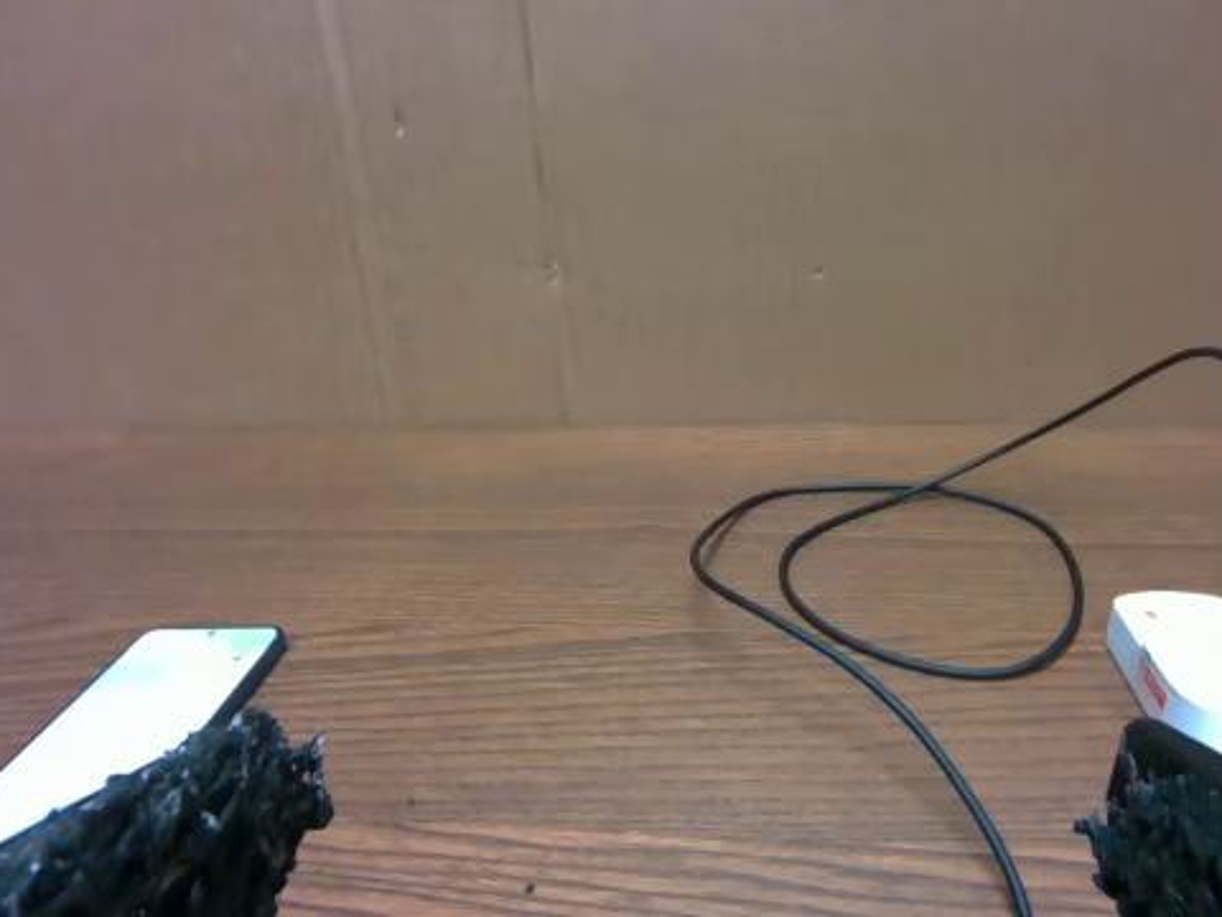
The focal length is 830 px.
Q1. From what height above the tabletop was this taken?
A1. It's 25.6 cm up.

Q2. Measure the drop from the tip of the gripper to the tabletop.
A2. The drop is 18.3 cm.

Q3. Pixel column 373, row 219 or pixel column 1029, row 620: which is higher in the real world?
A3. Pixel column 373, row 219 is higher.

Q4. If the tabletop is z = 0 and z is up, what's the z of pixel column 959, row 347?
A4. Its height is 5.8 cm.

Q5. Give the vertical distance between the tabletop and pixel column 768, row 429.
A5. Its height is 0.0 cm.

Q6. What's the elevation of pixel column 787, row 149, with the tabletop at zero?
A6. It's 19.7 cm up.

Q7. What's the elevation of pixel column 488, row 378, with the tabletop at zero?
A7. It's 3.8 cm up.

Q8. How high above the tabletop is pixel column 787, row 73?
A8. Its height is 24.4 cm.

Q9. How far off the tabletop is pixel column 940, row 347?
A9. Its height is 5.8 cm.

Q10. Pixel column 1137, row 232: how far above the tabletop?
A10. Its height is 13.8 cm.

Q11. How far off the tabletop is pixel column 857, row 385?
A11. It's 2.9 cm up.

